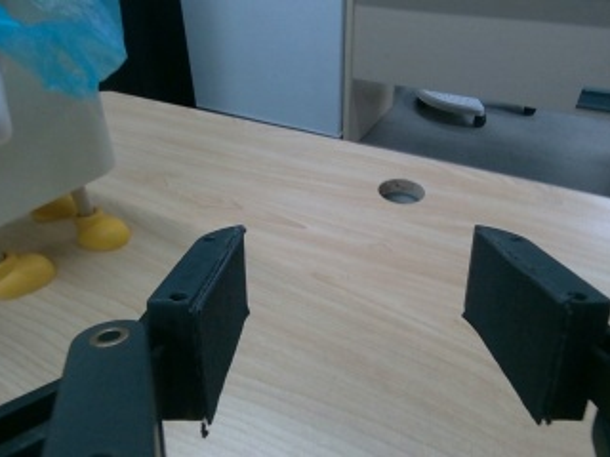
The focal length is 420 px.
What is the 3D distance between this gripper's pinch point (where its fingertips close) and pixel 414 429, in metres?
0.174

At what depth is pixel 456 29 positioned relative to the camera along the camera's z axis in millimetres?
1299

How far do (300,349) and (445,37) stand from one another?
52.93 inches

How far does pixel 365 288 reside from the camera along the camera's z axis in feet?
1.080

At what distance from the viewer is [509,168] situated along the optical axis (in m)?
1.626

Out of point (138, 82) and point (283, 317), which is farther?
point (138, 82)

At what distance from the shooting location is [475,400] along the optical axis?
250mm

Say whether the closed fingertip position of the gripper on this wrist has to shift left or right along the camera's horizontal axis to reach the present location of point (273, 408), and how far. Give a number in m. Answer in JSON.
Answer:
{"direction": "left", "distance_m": 0.033}

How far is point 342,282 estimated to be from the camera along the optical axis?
33.5cm

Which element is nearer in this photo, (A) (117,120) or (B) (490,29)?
(A) (117,120)

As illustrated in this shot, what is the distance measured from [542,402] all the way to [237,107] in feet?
6.419

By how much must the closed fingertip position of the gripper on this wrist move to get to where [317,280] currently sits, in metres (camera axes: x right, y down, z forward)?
(-0.003, 0.034, 0.226)

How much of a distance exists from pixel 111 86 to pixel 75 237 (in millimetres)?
1493

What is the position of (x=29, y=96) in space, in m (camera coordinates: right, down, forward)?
(-0.170, -0.082, 0.262)

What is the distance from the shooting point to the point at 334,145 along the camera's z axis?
0.530m

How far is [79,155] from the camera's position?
30.9 centimetres

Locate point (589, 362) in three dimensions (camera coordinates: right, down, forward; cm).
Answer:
(4.9, 2.3, 6.9)

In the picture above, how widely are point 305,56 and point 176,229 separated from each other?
1.372 metres

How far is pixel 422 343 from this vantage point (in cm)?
28.5

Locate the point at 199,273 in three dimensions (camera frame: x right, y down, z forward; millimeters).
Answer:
(-20, 9, 80)

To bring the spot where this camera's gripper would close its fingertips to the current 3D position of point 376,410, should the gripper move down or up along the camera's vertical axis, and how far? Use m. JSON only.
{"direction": "down", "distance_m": 0.102}

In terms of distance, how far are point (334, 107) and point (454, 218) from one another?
4.413ft

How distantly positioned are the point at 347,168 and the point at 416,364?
266 millimetres

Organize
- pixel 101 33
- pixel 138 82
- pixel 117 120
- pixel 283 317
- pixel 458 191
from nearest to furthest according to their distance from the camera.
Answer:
pixel 101 33 → pixel 283 317 → pixel 458 191 → pixel 117 120 → pixel 138 82

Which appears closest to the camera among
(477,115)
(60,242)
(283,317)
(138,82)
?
(283,317)

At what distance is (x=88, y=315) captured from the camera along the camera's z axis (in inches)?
12.44
